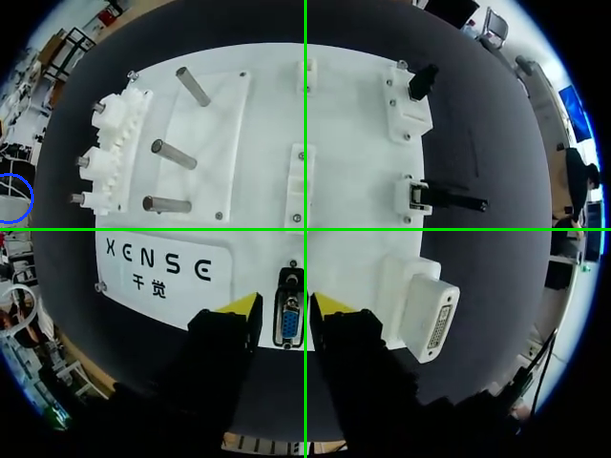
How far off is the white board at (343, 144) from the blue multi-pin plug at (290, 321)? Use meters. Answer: The distance is about 0.114 meters.
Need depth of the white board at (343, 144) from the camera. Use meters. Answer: Maybe 0.129 meters.
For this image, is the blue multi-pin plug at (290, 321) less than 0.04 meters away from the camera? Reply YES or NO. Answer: NO.
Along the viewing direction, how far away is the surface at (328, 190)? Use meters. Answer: Looks like 0.130 meters.
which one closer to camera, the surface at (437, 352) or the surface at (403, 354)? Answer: The surface at (437, 352) is the nearer one.
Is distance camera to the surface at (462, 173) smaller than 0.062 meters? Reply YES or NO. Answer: NO.
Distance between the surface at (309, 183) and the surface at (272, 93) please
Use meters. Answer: I get 0.076 meters.
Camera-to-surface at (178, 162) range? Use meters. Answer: Roughly 0.104 meters.
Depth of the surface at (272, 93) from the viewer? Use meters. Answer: Its depth is about 0.128 meters.
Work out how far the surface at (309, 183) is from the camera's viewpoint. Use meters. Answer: It's 0.125 meters away.
